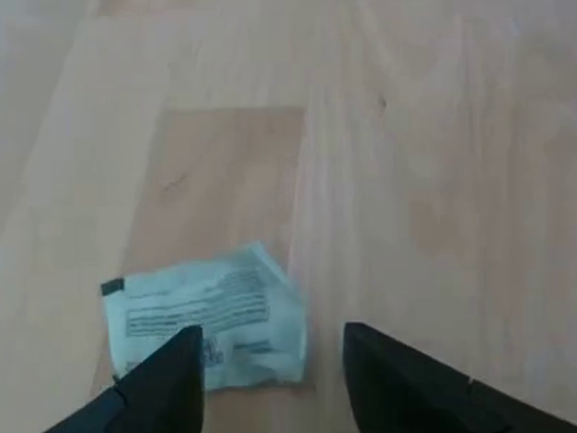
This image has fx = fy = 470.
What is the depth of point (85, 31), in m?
0.178
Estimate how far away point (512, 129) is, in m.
0.119
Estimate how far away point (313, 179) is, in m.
0.127
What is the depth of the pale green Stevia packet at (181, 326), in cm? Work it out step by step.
True size ~ 5.0 cm
Edge pixels: (108, 337), (305, 309)
Size in the image = sqrt((305 - 108)**2 + (337 - 309)**2) = 199 px
Depth = focal length * true size / size in the image = 470 * 5.0 / 199 = 11.8 cm
